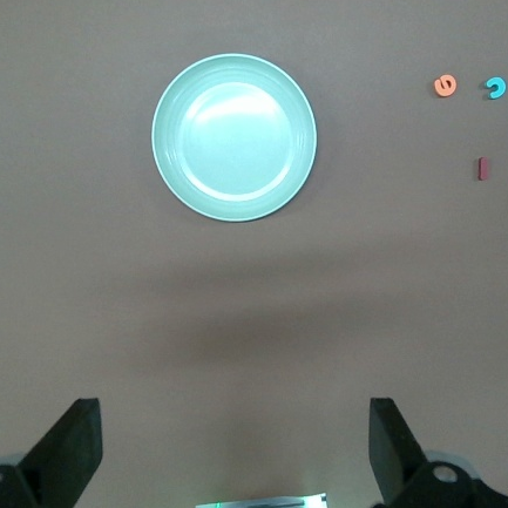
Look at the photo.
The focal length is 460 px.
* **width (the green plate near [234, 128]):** 7.7 inches
